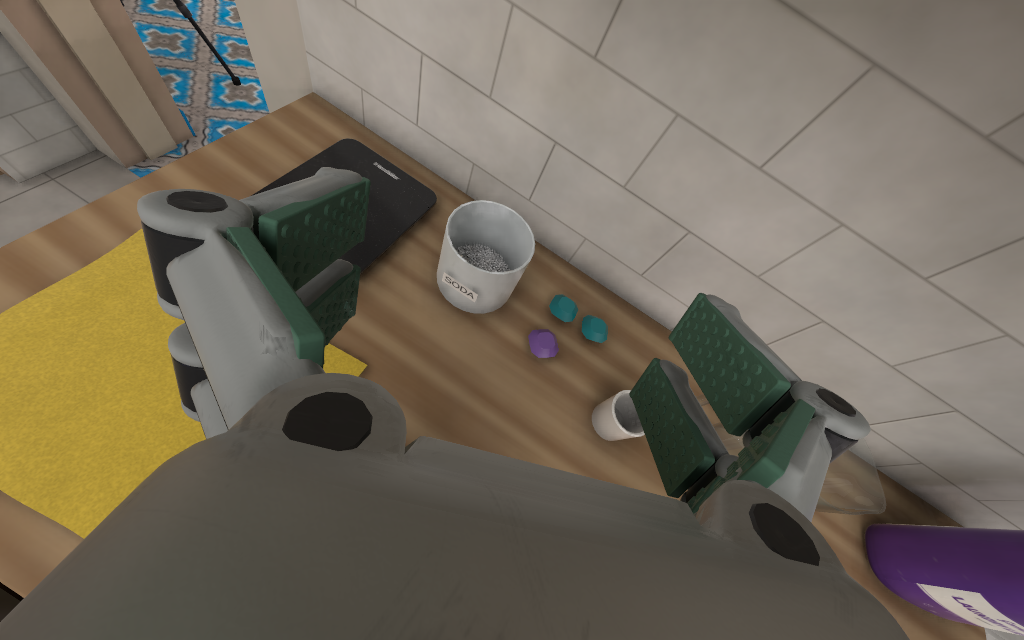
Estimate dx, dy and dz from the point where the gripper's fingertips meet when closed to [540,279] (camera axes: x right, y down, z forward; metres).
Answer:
(0.041, -0.056, 0.422)

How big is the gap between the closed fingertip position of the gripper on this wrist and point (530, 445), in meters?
0.346

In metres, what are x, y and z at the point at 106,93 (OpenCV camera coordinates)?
(-1.323, -0.739, 1.172)

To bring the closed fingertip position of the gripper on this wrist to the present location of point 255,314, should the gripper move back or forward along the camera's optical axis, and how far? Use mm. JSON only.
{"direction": "back", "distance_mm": 80}

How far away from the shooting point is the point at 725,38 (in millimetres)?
305

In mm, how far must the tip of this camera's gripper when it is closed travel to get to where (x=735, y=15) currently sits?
342

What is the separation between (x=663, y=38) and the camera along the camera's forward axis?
32.5cm

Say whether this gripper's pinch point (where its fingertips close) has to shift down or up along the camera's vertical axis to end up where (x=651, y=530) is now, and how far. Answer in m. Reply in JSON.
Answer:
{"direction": "down", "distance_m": 0.029}

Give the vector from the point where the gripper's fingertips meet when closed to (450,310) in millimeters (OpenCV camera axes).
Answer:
(-86, -7, 354)

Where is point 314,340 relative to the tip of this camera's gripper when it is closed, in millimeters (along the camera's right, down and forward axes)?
(-30, 9, -80)

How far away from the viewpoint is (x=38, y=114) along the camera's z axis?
117.1cm

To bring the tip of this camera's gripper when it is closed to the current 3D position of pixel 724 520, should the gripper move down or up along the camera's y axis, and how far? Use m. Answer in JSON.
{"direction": "down", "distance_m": 0.031}

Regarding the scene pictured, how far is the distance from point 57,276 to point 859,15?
0.750m

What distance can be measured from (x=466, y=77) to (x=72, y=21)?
1437mm

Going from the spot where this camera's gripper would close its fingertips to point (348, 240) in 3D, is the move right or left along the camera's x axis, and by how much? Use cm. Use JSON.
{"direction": "left", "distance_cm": 5.2}

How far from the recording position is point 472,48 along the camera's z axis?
0.413 m

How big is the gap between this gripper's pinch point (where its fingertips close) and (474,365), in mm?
340

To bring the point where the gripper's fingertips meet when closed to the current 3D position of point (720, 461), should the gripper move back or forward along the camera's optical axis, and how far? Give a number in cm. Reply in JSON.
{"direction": "back", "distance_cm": 2.8}

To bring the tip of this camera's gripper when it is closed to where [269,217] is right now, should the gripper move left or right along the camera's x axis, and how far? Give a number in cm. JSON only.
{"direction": "left", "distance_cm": 5.1}

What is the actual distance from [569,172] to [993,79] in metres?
0.341
